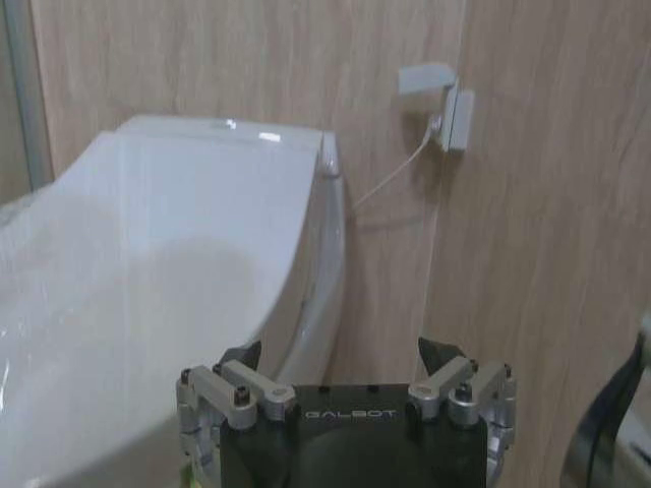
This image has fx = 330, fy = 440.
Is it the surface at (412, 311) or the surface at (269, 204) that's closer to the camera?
the surface at (269, 204)
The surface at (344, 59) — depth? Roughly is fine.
32 in
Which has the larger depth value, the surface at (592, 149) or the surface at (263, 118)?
the surface at (263, 118)
